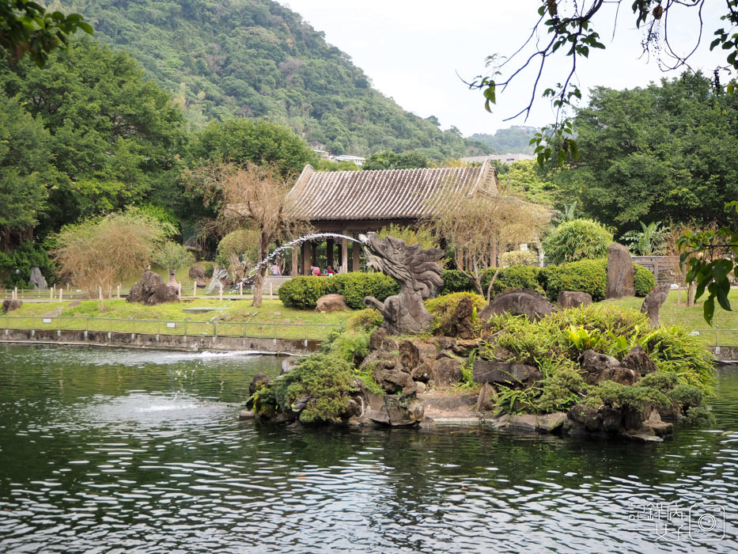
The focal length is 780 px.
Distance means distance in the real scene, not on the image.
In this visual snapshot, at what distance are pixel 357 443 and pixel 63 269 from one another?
1336 inches

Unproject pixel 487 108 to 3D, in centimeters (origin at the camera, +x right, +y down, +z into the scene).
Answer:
(100, -141, 652)

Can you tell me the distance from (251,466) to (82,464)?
2.91m

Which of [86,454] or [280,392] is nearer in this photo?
[86,454]

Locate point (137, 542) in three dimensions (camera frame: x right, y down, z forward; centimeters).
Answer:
(-287, 329, 964)

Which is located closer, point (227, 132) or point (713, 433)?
point (713, 433)

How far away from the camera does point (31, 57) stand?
19.2ft

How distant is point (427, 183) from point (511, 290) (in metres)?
24.4

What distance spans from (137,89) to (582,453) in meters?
52.8

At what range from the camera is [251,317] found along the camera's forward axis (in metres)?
34.1

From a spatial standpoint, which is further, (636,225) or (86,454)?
(636,225)

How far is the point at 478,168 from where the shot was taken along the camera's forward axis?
4459 cm

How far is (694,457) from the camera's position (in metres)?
13.7

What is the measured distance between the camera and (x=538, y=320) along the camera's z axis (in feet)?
65.4

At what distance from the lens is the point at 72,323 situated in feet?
118

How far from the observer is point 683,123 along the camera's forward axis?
46719 mm

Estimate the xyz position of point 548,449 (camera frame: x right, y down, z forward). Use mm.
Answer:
(3342, 3217, 14477)

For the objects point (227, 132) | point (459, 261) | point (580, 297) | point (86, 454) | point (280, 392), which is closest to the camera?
point (86, 454)

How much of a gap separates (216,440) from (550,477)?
21.6ft

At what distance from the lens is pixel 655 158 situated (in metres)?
45.2

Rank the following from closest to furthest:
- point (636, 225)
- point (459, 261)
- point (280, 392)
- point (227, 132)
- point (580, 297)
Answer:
point (280, 392) < point (580, 297) < point (459, 261) < point (636, 225) < point (227, 132)

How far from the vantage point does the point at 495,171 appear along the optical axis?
154 ft

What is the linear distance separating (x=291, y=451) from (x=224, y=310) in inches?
865
